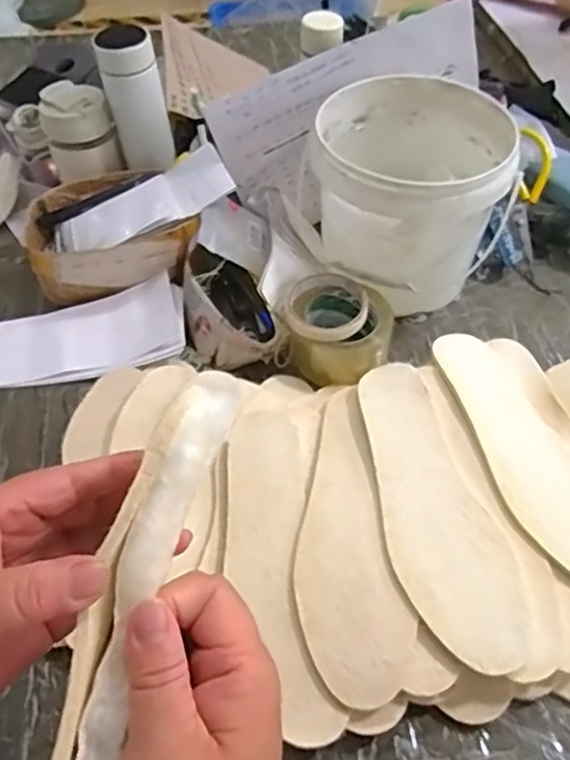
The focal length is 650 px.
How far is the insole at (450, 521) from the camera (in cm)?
55.1
